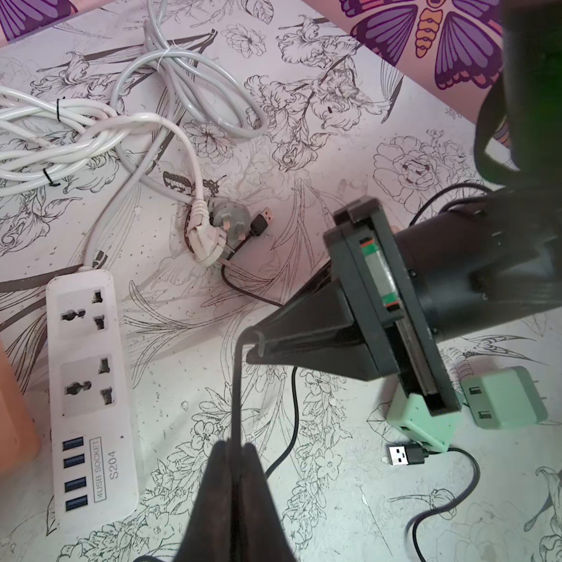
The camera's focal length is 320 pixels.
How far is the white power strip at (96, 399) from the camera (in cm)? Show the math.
Actual size ~ 5.0 cm
Edges: (50, 402), (129, 397)
Apparent size = sqrt((129 - 50)**2 + (402 - 397)**2) = 79 px
Depth = focal length * actual size / apparent size = 320 * 5.0 / 79 = 20.3 cm
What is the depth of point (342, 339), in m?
0.164
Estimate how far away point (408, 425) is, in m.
0.243
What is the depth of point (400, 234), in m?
0.159
